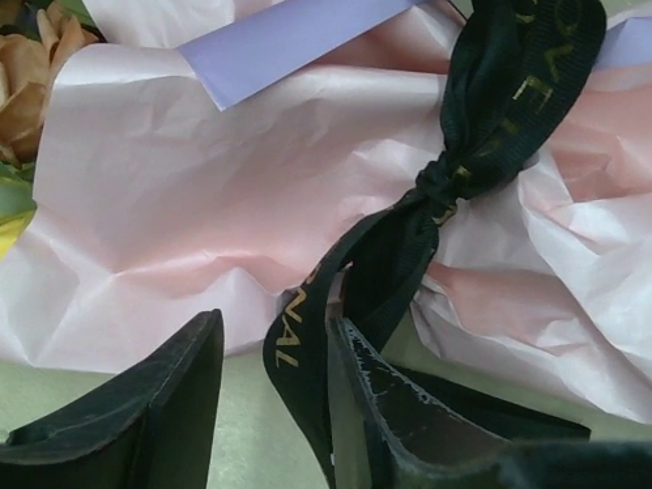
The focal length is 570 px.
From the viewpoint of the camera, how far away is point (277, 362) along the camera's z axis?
0.553ft

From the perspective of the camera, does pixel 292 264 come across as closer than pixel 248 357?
Yes

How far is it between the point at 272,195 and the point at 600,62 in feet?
0.304

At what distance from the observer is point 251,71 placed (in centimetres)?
13.5

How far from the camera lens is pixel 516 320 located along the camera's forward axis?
14.8 centimetres

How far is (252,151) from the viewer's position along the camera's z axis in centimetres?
15.3

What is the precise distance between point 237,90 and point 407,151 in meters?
0.050

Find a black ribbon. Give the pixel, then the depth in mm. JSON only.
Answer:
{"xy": [493, 117], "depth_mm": 139}

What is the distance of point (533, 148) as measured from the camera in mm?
135

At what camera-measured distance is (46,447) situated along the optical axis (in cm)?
6.6

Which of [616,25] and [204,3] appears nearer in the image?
[616,25]

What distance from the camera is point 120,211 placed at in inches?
6.76

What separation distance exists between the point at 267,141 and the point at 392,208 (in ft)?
0.124

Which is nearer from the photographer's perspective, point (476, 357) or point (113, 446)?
point (113, 446)

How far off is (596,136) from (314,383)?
105mm

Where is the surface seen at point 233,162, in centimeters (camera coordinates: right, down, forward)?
(-2.6, -2.3, 15.6)

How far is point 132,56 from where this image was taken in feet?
0.452

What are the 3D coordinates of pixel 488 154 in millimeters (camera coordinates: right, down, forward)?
(39, -22, 138)
